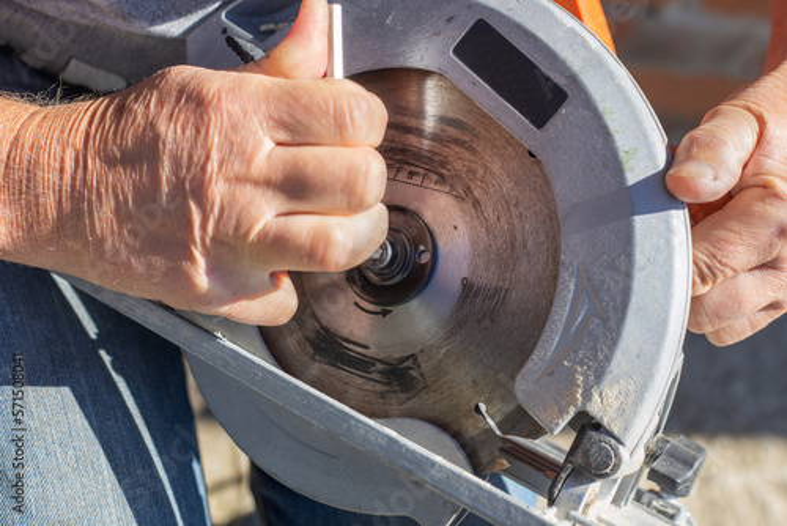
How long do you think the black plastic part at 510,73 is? around 4.7 centimetres
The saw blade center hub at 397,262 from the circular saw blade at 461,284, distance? around 3.1 centimetres
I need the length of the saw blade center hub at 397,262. around 4.3 centimetres
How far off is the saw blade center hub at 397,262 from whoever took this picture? around 47.7 centimetres
